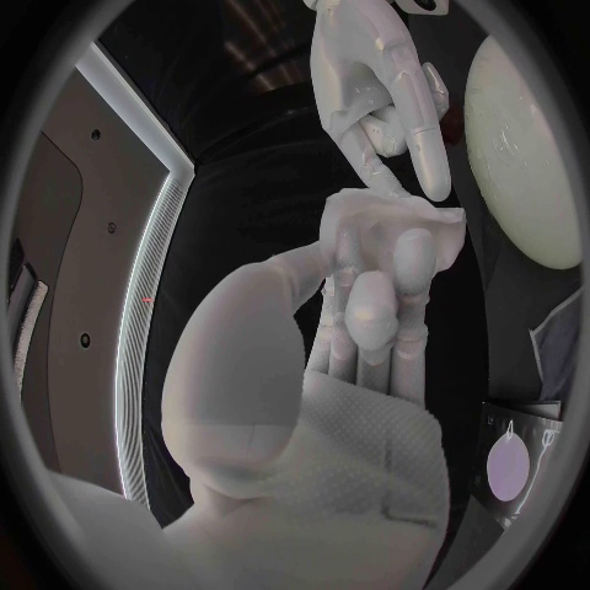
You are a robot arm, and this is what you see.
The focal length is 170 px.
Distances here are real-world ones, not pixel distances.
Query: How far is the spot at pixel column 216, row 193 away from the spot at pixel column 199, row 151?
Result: My estimate is 630 millimetres.
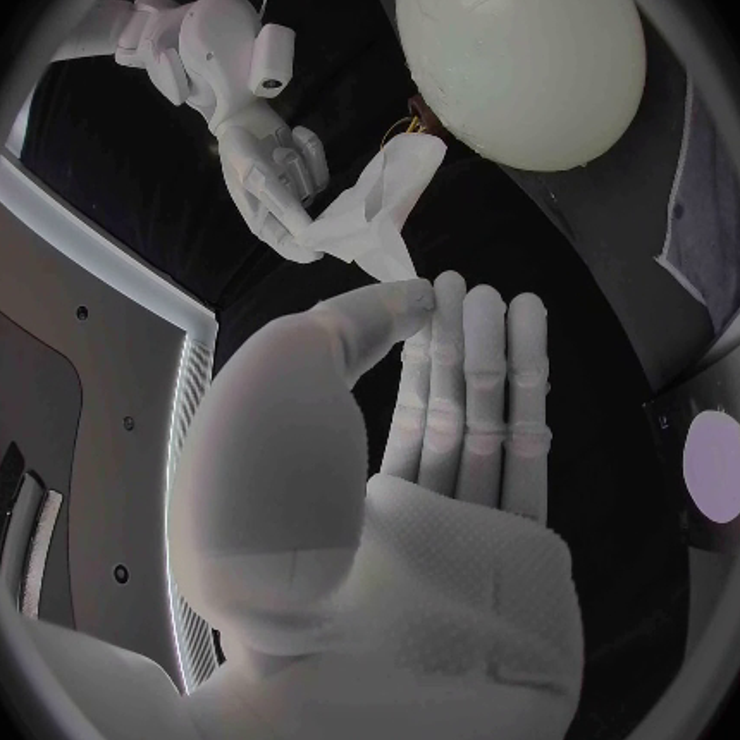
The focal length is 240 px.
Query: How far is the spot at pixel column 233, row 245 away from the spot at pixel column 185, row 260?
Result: My estimate is 386 millimetres.
